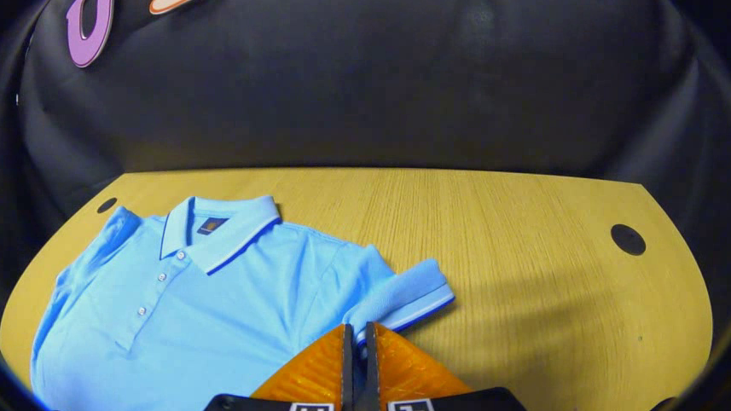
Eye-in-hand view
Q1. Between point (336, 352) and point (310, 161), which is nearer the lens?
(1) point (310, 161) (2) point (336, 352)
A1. (2) point (336, 352)

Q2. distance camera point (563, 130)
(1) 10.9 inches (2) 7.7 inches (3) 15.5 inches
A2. (1) 10.9 inches

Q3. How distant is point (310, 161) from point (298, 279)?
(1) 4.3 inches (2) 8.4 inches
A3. (2) 8.4 inches

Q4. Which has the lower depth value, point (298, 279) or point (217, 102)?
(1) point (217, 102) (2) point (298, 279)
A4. (2) point (298, 279)

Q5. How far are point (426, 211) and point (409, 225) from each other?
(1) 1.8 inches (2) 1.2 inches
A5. (2) 1.2 inches

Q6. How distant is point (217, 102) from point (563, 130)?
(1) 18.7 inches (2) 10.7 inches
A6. (1) 18.7 inches

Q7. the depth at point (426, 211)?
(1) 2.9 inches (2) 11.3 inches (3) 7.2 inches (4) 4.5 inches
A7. (2) 11.3 inches

